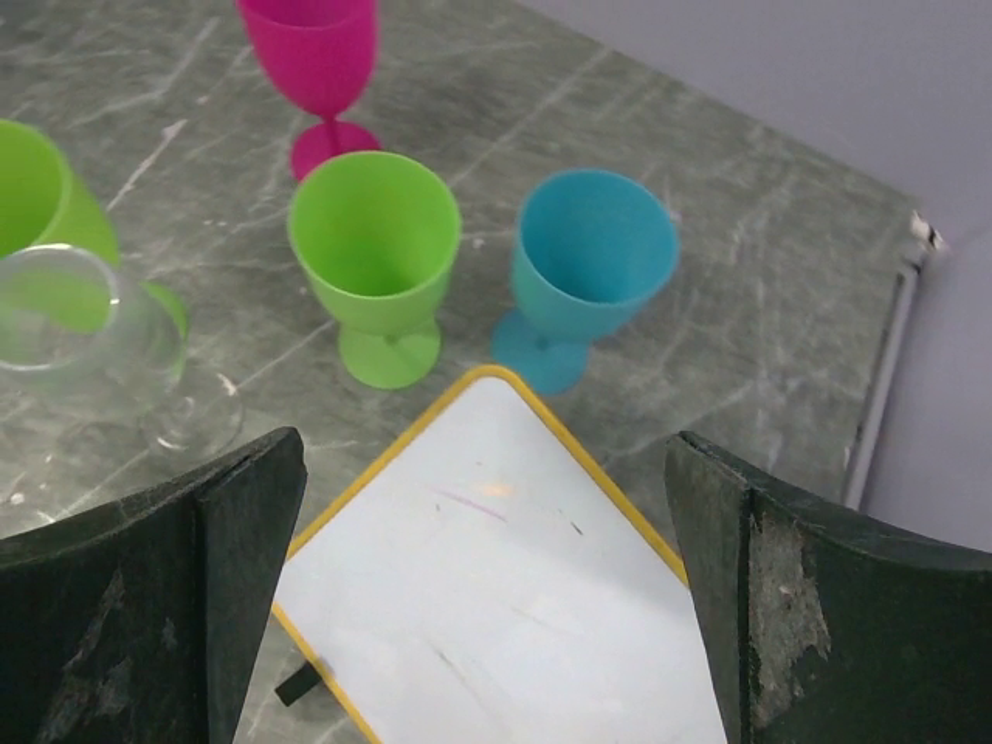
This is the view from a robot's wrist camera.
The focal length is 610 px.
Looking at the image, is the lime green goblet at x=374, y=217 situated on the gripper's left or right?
left
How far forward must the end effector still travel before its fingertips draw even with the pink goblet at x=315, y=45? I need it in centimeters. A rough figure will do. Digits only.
28
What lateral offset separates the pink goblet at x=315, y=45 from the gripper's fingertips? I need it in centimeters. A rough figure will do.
left by 11
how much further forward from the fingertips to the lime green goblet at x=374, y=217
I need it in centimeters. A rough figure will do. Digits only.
20
